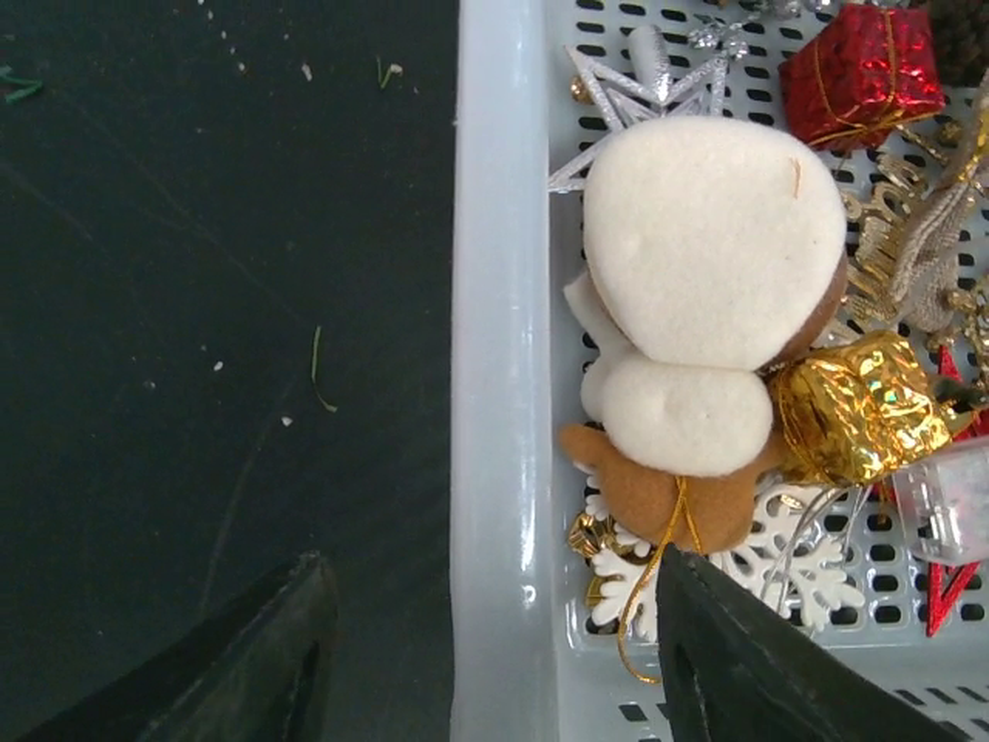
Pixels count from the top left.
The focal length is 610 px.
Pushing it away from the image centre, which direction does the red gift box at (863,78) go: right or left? Right.
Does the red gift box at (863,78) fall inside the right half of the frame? Yes.
